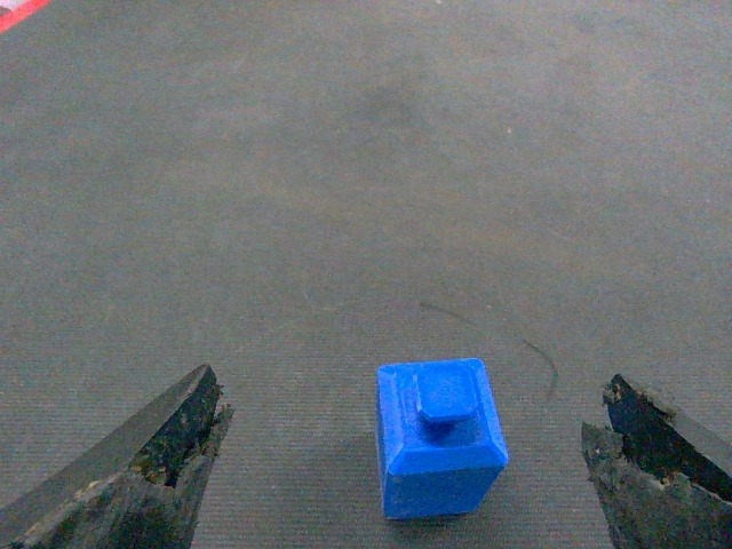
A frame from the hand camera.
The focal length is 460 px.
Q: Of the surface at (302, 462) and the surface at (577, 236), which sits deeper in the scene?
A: the surface at (577, 236)
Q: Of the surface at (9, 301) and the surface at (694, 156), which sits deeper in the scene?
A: the surface at (694, 156)
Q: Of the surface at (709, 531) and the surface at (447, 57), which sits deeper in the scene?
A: the surface at (447, 57)
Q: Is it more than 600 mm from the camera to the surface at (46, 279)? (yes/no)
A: no
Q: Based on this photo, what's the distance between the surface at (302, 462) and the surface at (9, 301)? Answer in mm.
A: ~231 mm
